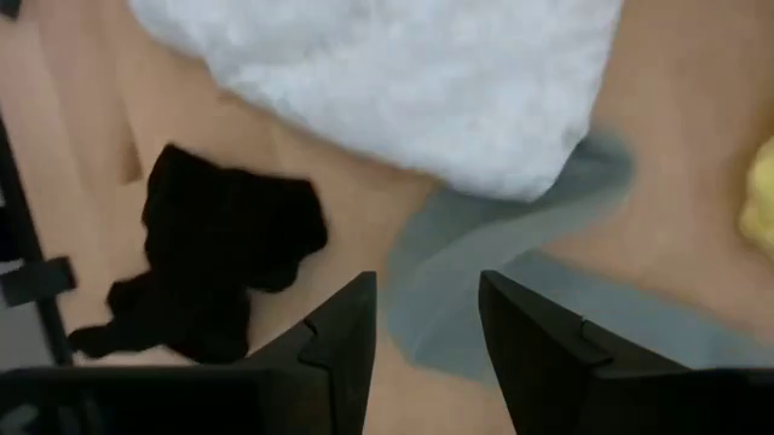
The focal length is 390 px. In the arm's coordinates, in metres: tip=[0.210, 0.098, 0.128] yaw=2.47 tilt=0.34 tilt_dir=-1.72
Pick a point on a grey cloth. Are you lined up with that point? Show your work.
Grey cloth: pixel (485, 261)
Where the gripper would land: (443, 238)
Offset right in the image ≈ 0.024 m
Offset up in the image ≈ -0.012 m
Image right, in the arm's axes = (cos(yaw), sin(yaw)) = (cos(2.47), sin(2.47)) = (-0.783, 0.622)
Image up, in the arm's axes = (-sin(yaw), cos(yaw)) = (-0.622, -0.783)
Move = offset right × image right + offset up × image up = 0.024 × (-0.783, 0.622) + (-0.012) × (-0.622, -0.783) = (-0.011, 0.024) m
New position = tip + move = (0.210, 0.098) + (-0.011, 0.024) = (0.199, 0.122) m
Length of the move = √((-0.011)² + 0.024²) = 0.026 m
Lined up (within 0.02 m)? 0.026 ≥ 0.02, so no
